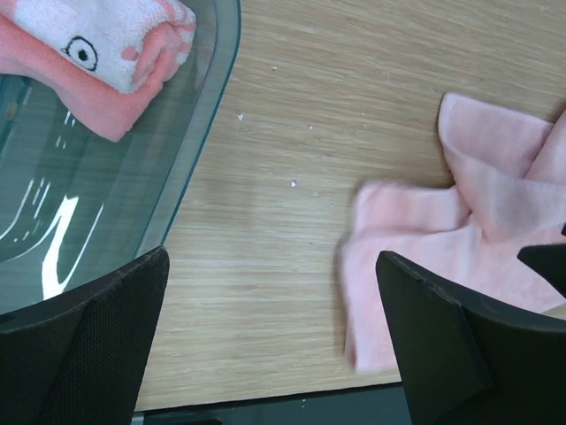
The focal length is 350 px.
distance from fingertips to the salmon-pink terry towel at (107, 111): 17.9 cm
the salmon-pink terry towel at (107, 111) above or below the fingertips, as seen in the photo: above
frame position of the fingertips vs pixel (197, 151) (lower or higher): lower
